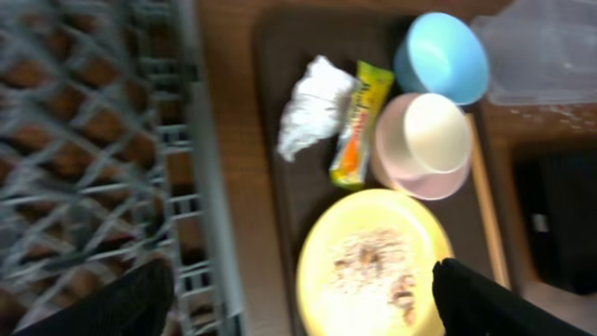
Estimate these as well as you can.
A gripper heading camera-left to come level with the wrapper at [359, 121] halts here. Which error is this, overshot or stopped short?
overshot
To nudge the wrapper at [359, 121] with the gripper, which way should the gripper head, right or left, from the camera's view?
right
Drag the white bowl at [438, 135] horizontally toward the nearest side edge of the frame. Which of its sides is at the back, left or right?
left
